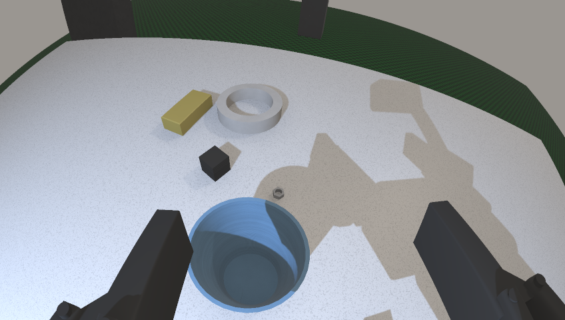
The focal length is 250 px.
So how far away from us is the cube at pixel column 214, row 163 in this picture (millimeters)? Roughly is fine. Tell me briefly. Looks like 293 mm.
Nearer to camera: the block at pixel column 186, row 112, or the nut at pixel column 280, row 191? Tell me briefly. The nut, by the look of it.
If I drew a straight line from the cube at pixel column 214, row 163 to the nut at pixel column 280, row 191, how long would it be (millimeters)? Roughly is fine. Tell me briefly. About 88 mm, straight-line.
